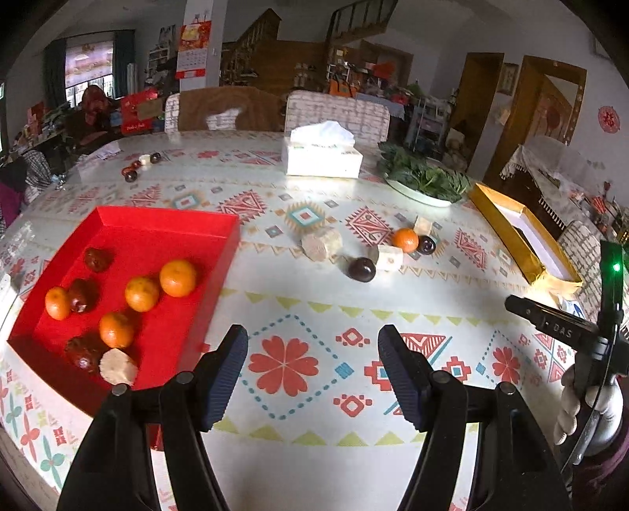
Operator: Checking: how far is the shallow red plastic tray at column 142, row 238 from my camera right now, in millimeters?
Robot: 251 millimeters
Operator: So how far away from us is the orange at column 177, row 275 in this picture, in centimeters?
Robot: 19 centimeters
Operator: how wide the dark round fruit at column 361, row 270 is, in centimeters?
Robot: 3 centimeters
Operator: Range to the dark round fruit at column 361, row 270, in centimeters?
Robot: 24 centimeters
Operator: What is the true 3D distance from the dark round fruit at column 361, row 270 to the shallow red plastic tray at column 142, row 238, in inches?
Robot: 11 inches
